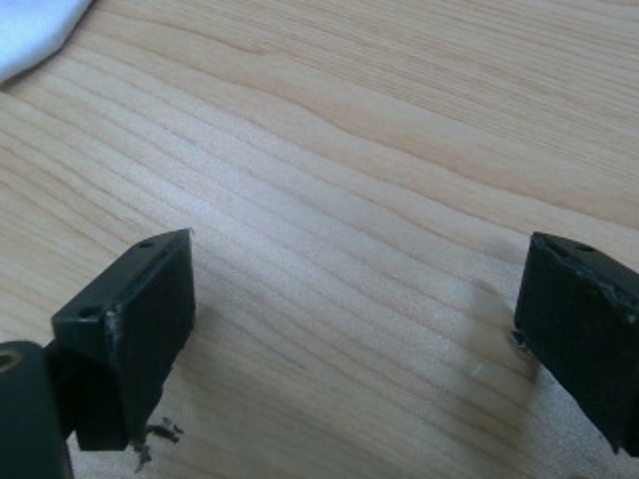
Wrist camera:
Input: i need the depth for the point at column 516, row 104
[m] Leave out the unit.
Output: 0.137
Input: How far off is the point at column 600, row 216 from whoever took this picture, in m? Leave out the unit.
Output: 0.118
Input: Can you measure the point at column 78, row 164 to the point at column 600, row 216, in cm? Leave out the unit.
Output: 14.7
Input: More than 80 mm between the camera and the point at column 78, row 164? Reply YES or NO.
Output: YES
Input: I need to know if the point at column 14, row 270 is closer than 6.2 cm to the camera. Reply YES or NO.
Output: NO
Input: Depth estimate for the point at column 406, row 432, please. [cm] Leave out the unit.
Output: 9.2
